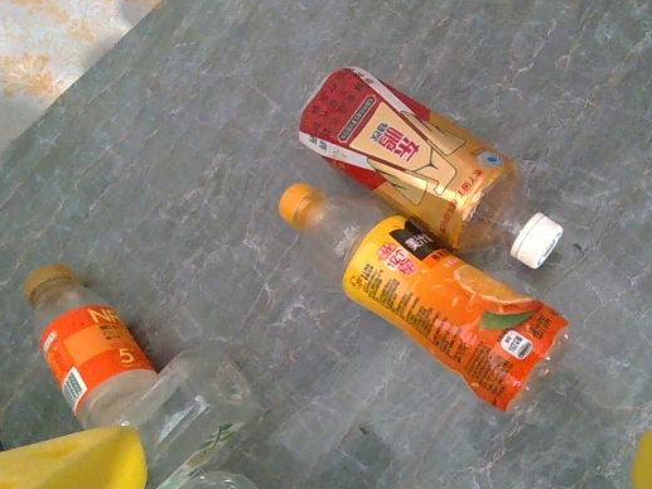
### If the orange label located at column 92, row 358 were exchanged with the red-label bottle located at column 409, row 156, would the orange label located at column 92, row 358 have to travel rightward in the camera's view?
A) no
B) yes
B)

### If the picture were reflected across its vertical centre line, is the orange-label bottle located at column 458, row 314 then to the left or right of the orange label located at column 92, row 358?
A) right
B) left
B)

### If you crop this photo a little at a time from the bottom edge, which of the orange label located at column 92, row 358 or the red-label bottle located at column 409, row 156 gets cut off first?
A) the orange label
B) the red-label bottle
A)

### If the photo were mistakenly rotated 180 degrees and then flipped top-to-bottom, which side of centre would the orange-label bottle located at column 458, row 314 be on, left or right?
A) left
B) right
A)

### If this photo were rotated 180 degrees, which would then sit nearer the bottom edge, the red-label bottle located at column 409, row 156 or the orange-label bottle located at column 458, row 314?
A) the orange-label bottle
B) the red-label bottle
B)

